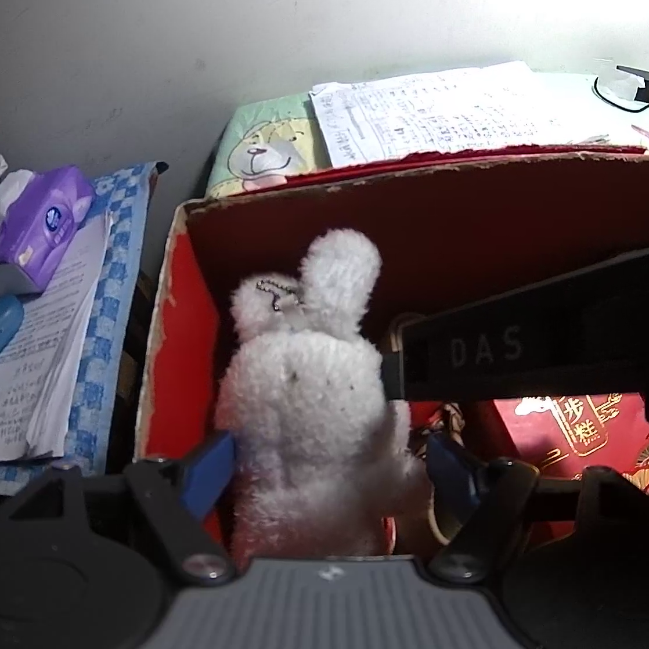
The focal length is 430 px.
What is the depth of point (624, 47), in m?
0.42
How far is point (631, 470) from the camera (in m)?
0.16
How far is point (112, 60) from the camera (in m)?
0.43
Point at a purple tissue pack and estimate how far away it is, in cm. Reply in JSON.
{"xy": [43, 226], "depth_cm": 37.7}
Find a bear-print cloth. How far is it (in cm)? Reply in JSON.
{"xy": [263, 152], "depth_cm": 42.2}
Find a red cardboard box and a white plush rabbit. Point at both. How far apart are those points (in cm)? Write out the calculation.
Red cardboard box: pixel (181, 320), depth ≈ 16.3 cm
White plush rabbit: pixel (308, 389), depth ≈ 14.6 cm
Offset across the image ≈ 5.7 cm
Depth offset = 16.3 - 14.6 = 1.7 cm
Distance = sqrt(offset across the image^2 + depth offset^2) = sqrt(5.7^2 + 1.7^2) = 5.9 cm
